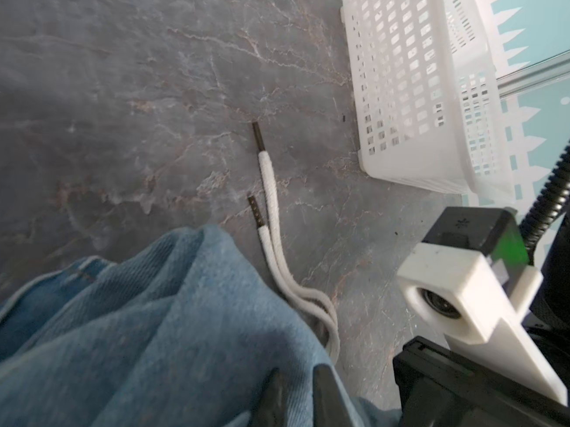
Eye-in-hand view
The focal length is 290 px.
depth to the spot at column 252, row 59: 26 cm
depth to the spot at column 249, row 239: 23 cm
depth to the spot at column 69, row 133: 17 cm
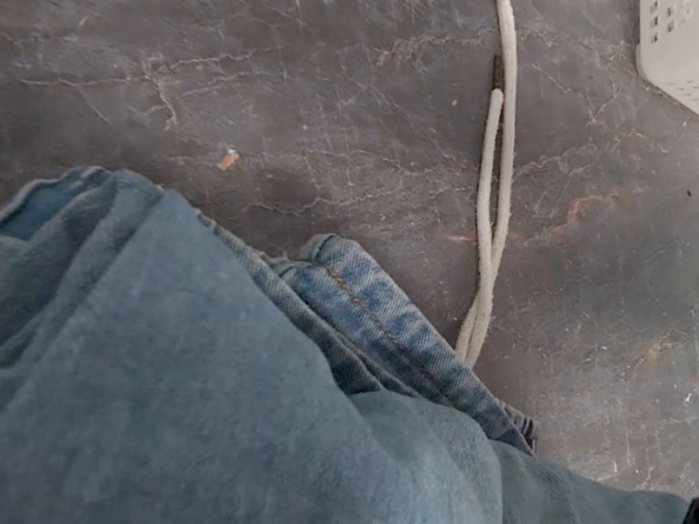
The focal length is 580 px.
depth to the spot at column 82, row 141: 16 cm
depth to the spot at column 686, row 195: 34 cm
depth to the spot at column 651, row 70: 32 cm
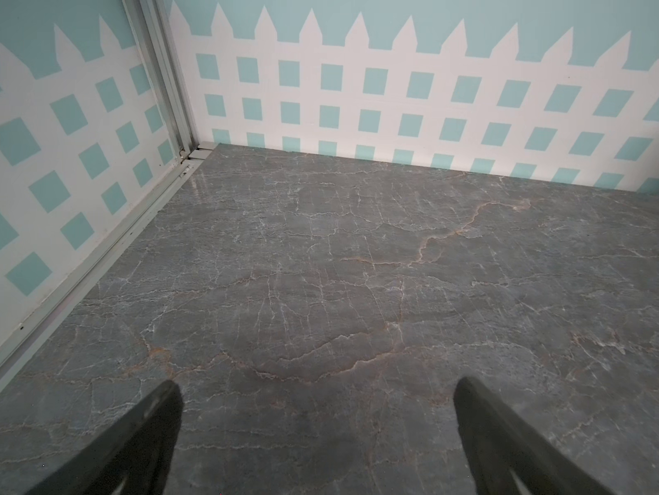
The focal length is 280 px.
depth to the spot at column 80, row 279: 29 cm
depth to the spot at column 281, row 426: 17 cm
depth to the spot at column 612, row 362: 21 cm
